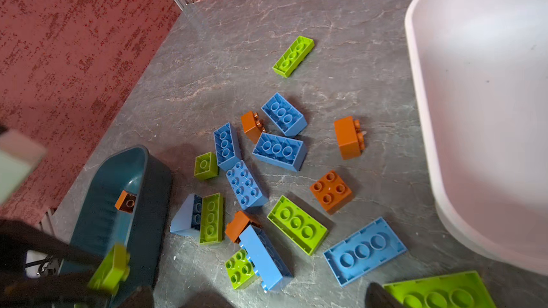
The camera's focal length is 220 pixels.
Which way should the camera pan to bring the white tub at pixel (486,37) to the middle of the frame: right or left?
Right
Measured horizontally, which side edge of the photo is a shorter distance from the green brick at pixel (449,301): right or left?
Right
